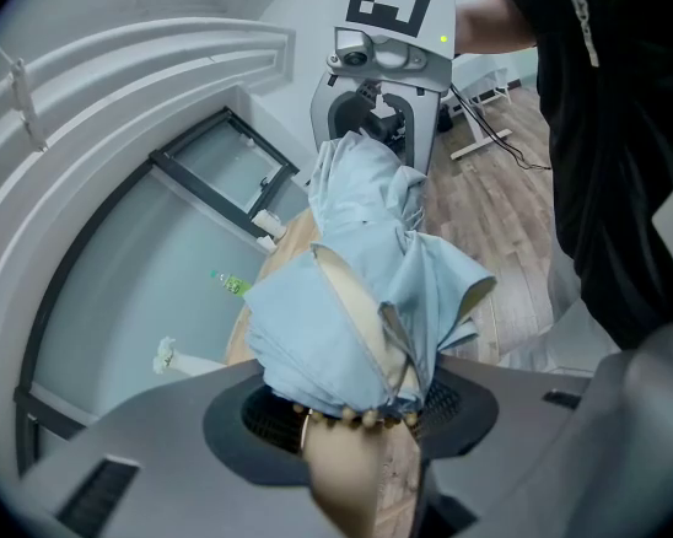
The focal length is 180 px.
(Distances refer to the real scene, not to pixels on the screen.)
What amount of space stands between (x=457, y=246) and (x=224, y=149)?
2.070 metres

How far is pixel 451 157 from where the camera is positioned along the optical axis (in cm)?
139.4

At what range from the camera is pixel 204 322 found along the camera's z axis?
41.91 inches

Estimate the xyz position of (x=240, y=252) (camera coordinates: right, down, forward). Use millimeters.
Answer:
(-754, -121, 1354)

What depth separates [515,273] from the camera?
2.348ft

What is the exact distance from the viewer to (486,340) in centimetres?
70.0

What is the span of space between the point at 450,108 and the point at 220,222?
2720 mm

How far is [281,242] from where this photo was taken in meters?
1.007

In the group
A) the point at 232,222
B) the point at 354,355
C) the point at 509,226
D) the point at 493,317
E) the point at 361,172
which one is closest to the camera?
the point at 354,355

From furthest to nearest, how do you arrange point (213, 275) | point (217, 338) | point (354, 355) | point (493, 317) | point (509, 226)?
point (217, 338) → point (509, 226) → point (493, 317) → point (213, 275) → point (354, 355)

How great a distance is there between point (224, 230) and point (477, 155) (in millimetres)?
2203

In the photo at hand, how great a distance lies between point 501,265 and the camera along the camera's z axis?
0.782 metres

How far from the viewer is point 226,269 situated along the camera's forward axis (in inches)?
49.28

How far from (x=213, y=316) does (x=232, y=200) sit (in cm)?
91.5

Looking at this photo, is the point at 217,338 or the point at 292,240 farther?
the point at 217,338

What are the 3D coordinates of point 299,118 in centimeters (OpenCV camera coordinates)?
(-42.8, -163.9, 163.6)

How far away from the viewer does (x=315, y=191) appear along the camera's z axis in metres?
0.152

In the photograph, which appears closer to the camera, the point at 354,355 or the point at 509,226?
the point at 354,355

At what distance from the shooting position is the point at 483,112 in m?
1.279

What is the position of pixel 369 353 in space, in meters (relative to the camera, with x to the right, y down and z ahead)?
(0.013, 0.034, 0.072)

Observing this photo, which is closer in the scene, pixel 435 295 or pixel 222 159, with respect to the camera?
pixel 435 295

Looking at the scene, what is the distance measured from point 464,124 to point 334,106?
239.3 centimetres

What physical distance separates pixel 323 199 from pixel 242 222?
141.6 cm
